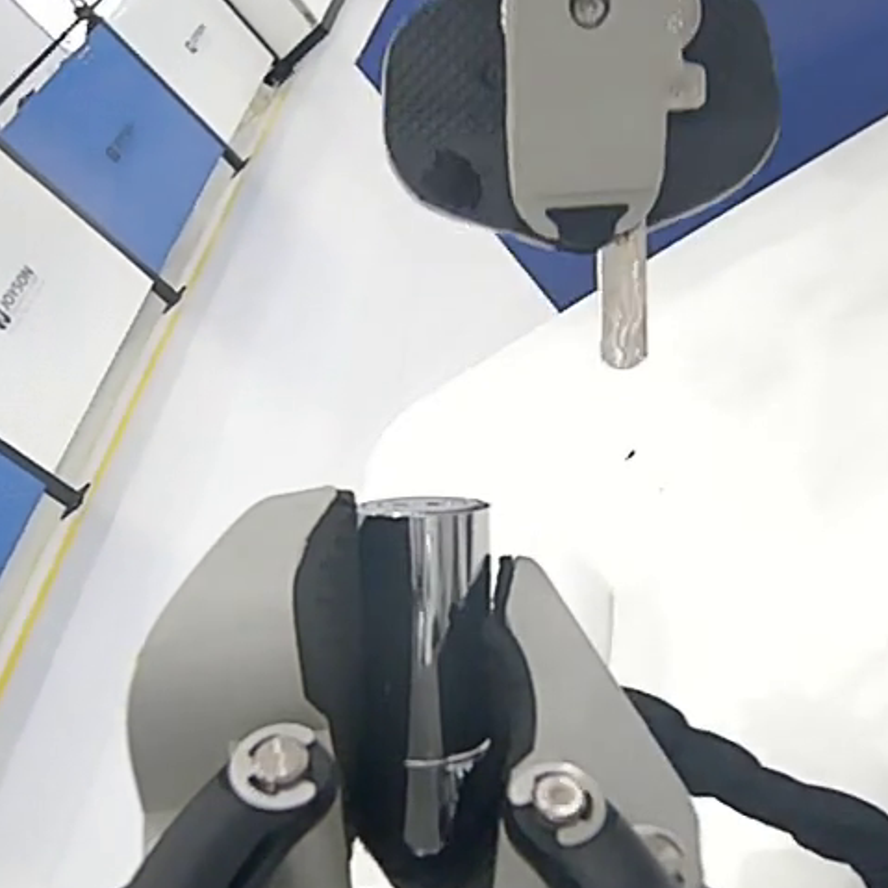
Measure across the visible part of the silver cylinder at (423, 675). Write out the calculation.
Actual span ≈ 4.5 cm
Opposite edges: (419, 859), (427, 499)
Apparent span = √((427 - 419)² + (859 - 499)²) = 360 px
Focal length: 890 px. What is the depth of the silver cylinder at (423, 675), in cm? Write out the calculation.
Depth = focal length · actual span / apparent span = 890 · 4.5 / 360 = 11.1 cm
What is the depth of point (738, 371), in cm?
50.2
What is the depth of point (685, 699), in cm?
40.2
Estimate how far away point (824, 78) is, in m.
0.572
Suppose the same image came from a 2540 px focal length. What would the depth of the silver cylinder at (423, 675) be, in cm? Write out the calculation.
Depth = focal length · actual span / apparent span = 2540 · 4.5 / 360 = 31.8 cm
